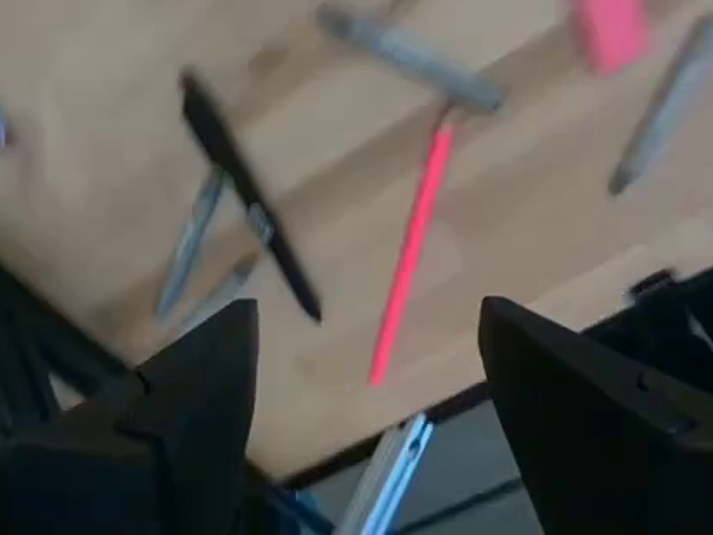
<question>Hand placement for shoving the black pen at 250,210 toward the gripper: right or left side of it, from the camera's view?</question>
<answer>left</answer>
<question>If you sort the pink eraser at 606,2 and the black pen at 250,210 by negative x ascending, which is at index 0, the pink eraser at 606,2 or the black pen at 250,210?</question>
<answer>the pink eraser</answer>
<question>If you cropped rows off the bottom of the photo one at a time, which of the pink eraser at 606,2 or the black pen at 250,210 would disappear first?</question>
<answer>the black pen</answer>
